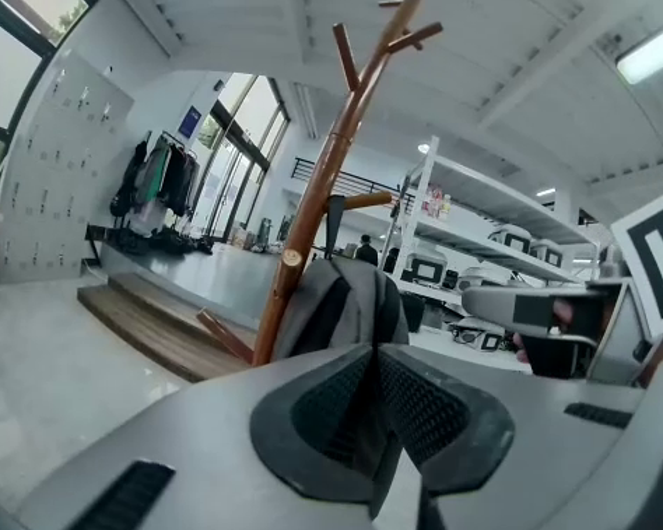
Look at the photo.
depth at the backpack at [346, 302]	0.16 metres
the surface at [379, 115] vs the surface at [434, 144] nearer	The surface at [434, 144]
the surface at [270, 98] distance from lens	4.59 metres
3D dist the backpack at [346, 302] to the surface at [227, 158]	5.36 metres
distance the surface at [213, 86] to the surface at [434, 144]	3.62 metres
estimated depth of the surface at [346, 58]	0.20 metres
